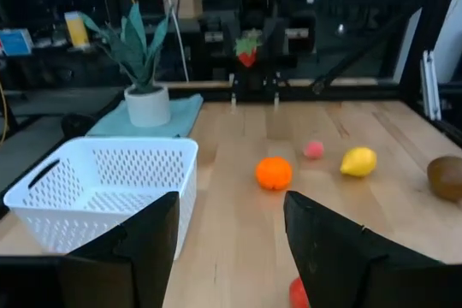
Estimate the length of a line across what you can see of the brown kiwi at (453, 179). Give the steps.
True span ≈ 5.7 cm
Edges: (445, 157), (461, 199)
Apparent span = √((461 - 445)² + (199 - 157)²) = 45 px
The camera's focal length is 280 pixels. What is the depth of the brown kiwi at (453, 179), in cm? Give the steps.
Distance from the camera = focal length · true span / apparent span = 280 · 5.7 / 45 = 35.5 cm
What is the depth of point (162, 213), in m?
0.084
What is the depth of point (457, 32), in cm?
272.5
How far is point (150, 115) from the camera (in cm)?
60.2
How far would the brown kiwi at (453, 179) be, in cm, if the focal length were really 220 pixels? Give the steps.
Distance from the camera = focal length · true span / apparent span = 220 · 5.7 / 45 = 27.9 cm
